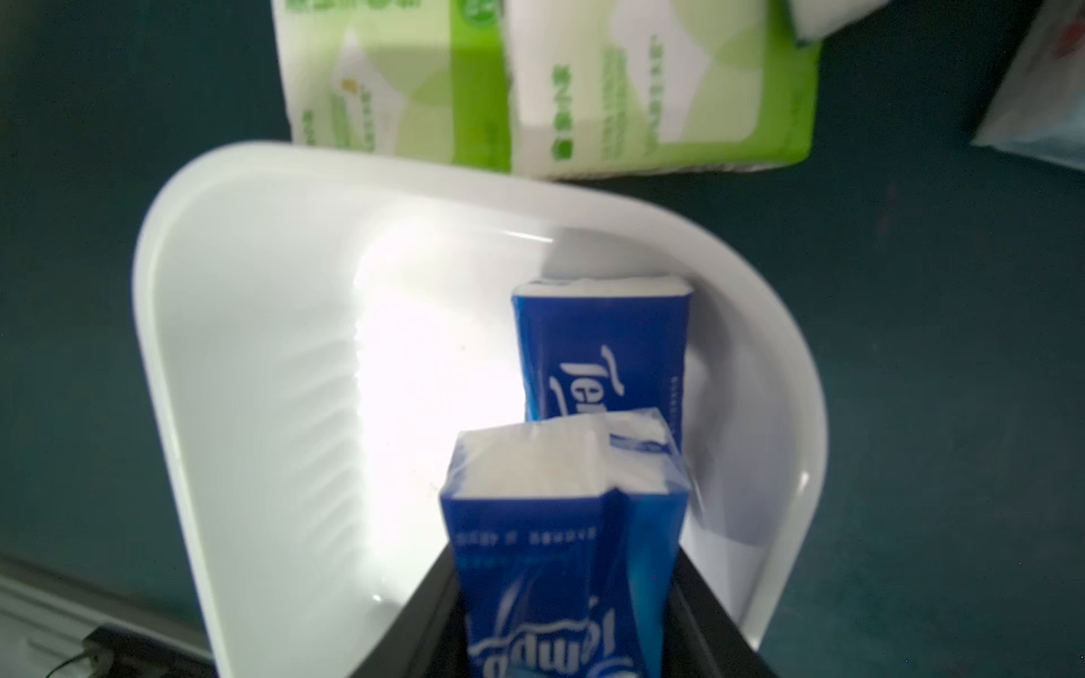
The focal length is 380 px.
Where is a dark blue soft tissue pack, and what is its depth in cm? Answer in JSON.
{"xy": [563, 495], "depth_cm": 5.9}
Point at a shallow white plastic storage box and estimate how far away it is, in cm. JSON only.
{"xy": [329, 272], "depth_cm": 14.2}
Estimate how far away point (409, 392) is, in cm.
16.6
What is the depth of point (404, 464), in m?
0.18
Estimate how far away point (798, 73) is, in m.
0.09
